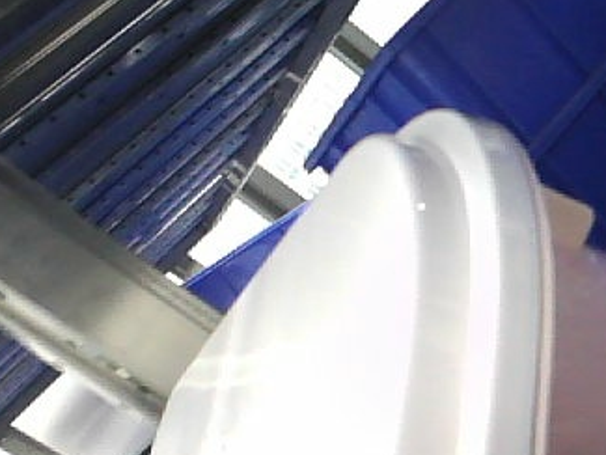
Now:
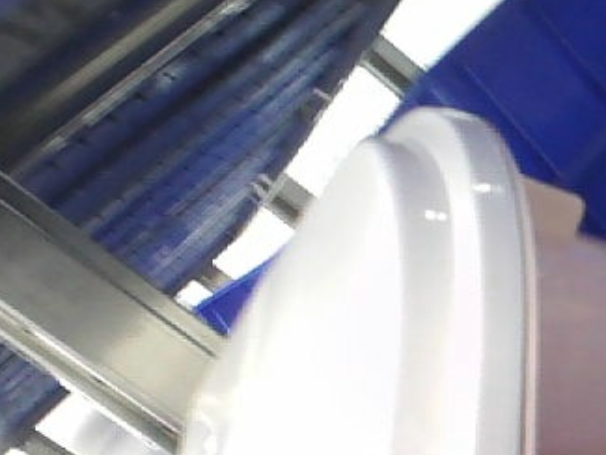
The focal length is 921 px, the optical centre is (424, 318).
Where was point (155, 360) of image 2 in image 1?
[134, 326]
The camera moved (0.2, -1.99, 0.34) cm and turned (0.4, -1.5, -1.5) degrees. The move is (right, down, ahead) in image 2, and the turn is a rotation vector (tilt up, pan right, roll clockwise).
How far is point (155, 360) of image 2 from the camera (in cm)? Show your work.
Match in image 1: (134, 326)
Lens distortion: small
With the camera's turn undone = (134, 326) rotated by (-0.4, 1.5, 1.5) degrees = (160, 325)
Disparity in y = 325 - 360 = -35 px
Pixels from centre = 325 - 318 = 7 px
Depth = (focal length * move down - pixels from centre * move ahead) / disparity = (921 * (-1.99) - 7 * 0.34) / (-35) = (-1832.79 - 2.38) / (-35) = -1835.17 / (-35) = 52.4 cm
